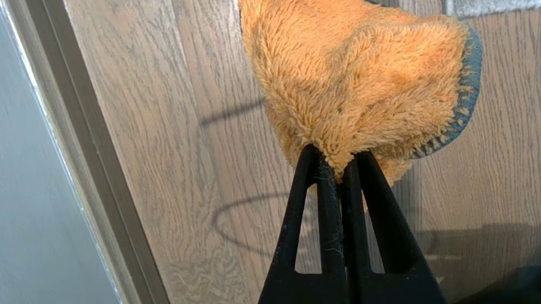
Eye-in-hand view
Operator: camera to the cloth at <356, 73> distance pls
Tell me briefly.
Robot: I'd estimate 12.7 cm.
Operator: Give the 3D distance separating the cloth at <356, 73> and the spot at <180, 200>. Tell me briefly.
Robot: Looks like 43.4 cm.
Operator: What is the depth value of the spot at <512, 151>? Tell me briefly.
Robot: Roughly 45.7 cm from the viewpoint.
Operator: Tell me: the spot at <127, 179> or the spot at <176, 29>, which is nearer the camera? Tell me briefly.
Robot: Pretty sure it's the spot at <176, 29>.
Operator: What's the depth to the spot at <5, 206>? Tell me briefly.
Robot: 36.5 cm.
